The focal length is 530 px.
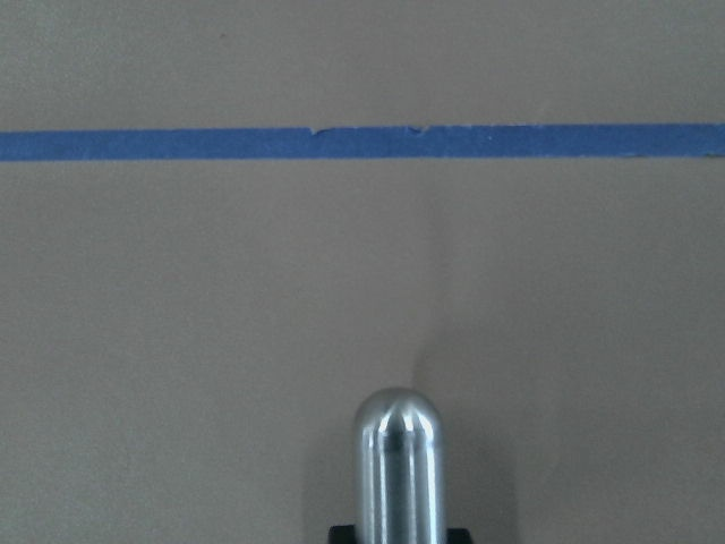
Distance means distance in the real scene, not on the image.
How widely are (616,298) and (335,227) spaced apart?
0.290ft

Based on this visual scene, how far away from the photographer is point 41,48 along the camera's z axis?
17.3 cm

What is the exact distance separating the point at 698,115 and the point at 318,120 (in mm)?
113

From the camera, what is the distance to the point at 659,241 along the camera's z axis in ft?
0.517

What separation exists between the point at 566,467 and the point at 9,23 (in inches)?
9.09

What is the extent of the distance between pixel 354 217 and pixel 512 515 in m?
0.106

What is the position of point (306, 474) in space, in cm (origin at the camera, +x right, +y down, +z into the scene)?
(-1.8, 6.4, 16.9)

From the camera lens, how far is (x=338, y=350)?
6.59 inches

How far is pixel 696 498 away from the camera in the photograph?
0.160m

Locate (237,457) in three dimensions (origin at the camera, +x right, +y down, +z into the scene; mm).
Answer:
(-41, 59, 172)

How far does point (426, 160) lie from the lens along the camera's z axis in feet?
0.535

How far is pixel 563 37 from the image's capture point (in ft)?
0.517

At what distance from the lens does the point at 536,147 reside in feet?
0.524

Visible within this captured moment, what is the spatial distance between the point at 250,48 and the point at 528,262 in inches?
4.32

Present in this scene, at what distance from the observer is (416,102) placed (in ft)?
0.533

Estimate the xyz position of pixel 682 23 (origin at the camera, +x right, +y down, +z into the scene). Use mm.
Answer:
(94, -74, 154)

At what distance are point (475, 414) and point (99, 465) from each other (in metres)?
0.127

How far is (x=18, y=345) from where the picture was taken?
0.179 m
